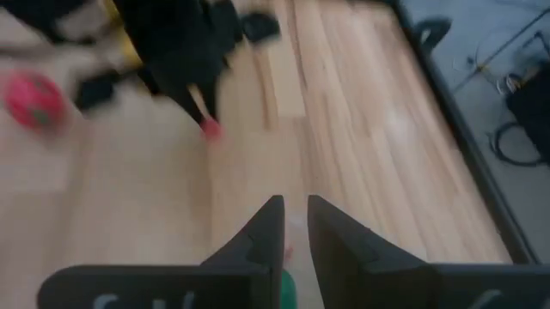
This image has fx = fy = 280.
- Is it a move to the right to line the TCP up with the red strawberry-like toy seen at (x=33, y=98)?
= no
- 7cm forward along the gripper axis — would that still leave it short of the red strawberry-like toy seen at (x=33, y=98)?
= yes
